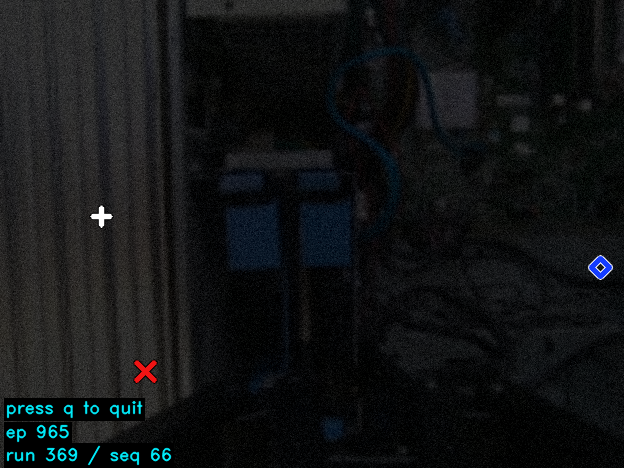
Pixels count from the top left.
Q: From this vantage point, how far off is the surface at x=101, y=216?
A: 30.5 centimetres
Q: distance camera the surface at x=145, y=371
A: 31.1 centimetres
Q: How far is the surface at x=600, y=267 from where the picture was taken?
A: 30.9 centimetres
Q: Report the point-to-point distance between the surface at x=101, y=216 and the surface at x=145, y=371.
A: 12.9 centimetres
